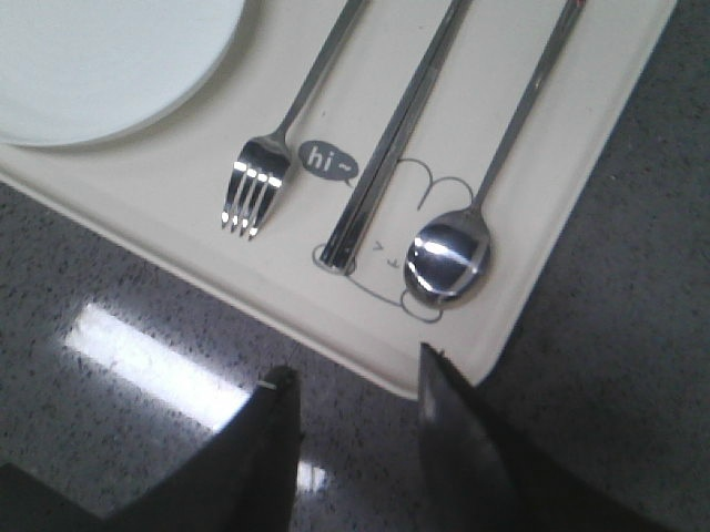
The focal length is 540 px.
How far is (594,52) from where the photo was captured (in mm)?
279

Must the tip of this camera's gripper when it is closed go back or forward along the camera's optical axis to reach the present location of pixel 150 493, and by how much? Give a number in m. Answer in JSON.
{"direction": "back", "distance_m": 0.046}

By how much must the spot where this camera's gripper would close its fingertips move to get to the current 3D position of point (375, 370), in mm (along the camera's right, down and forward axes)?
(8, 21, 130)

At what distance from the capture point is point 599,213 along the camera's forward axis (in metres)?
0.264

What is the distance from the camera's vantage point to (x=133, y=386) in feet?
0.826

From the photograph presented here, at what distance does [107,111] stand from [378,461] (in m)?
0.211

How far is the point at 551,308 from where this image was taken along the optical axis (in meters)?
0.255

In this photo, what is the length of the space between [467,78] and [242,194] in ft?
0.419

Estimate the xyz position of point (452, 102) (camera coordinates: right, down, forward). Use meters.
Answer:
(0.051, -0.076, 0.276)

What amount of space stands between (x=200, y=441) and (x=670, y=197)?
0.248 meters

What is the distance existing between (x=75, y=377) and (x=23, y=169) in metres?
0.105

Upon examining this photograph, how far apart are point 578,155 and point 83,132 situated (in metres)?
0.240

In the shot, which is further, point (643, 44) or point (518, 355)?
point (643, 44)

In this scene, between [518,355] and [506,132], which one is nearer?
[518,355]

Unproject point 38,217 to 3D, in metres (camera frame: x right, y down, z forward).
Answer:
(-0.153, -0.017, 0.269)

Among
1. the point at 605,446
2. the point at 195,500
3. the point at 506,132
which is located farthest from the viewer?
the point at 506,132

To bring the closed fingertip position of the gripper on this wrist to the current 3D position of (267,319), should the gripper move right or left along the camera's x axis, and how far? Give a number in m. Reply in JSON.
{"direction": "left", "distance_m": 0.041}

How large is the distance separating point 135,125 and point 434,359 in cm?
20.1

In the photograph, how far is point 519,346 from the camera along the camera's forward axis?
0.252 m

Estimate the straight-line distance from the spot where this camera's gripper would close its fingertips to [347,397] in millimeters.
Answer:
137

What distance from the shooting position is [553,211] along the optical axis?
26.0 cm

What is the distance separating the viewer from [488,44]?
0.281m

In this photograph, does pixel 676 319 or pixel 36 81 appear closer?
pixel 676 319

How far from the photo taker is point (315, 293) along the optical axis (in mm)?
258

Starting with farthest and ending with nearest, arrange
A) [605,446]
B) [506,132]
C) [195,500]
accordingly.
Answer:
[506,132] > [605,446] > [195,500]

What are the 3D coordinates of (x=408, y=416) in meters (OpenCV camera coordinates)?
(0.026, 0.074, 0.247)

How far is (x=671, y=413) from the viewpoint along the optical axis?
0.803 feet
